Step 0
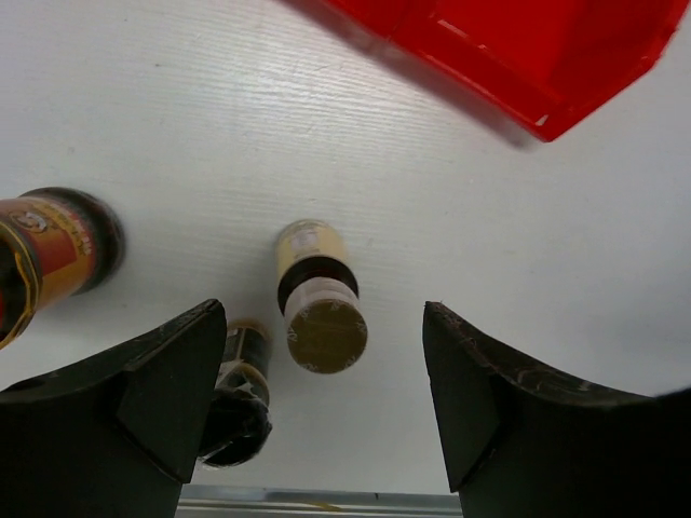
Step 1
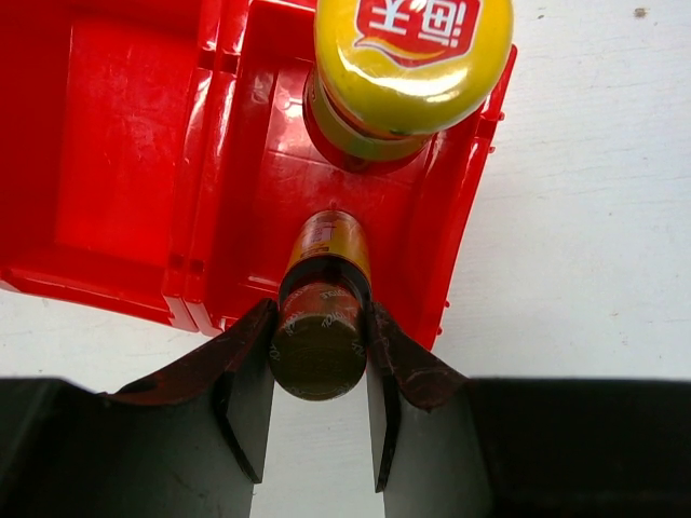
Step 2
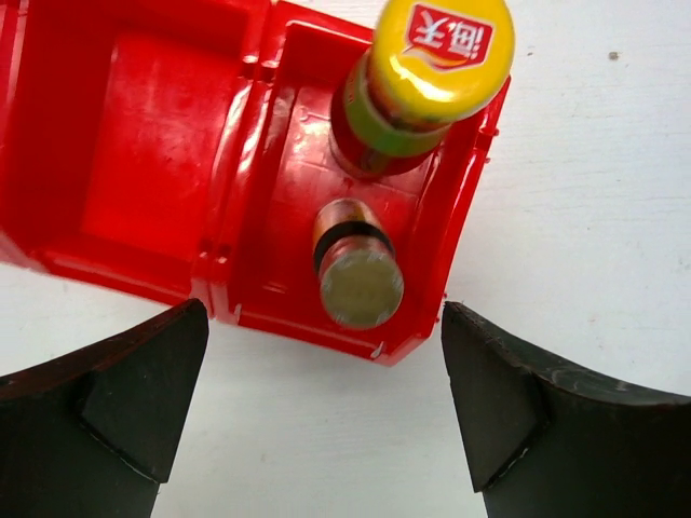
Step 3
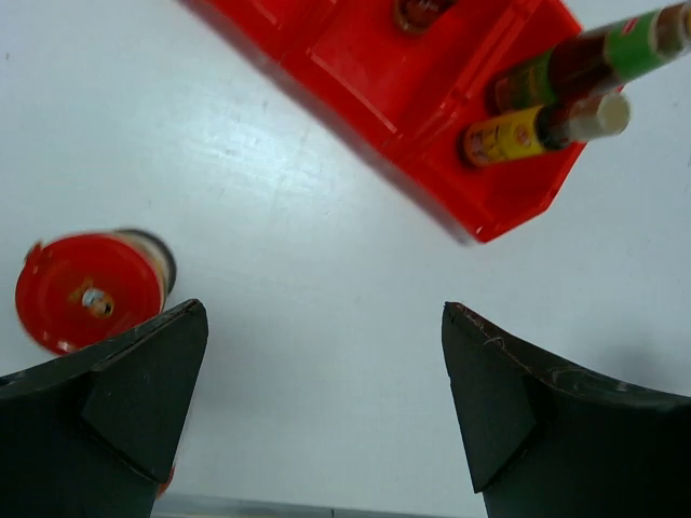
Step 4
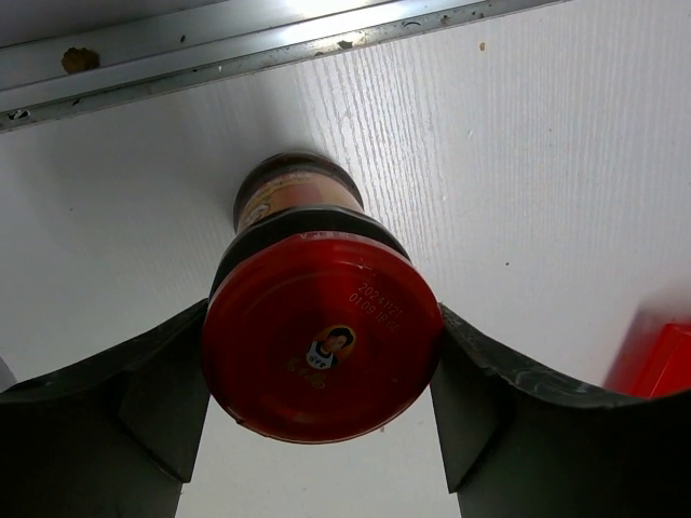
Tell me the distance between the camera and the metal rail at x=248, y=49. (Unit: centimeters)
approximately 21.4 cm
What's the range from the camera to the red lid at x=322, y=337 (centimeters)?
approximately 11.4 cm
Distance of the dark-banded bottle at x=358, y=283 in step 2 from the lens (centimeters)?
approximately 14.2 cm
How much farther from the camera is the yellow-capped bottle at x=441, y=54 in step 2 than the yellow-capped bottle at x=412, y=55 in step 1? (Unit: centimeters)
2.7 cm
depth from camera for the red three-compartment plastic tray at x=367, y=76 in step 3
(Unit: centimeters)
approximately 37.7 cm
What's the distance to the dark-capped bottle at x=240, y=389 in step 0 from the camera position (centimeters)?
approximately 20.3 cm
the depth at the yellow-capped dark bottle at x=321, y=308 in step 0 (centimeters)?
approximately 14.3 cm
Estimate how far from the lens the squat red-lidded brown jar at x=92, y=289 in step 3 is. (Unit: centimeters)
approximately 20.9 cm
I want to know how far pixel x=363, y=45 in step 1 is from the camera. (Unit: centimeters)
approximately 6.8 cm
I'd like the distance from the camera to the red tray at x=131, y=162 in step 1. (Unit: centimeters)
approximately 25.9 cm
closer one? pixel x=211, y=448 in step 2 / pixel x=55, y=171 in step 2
pixel x=55, y=171 in step 2
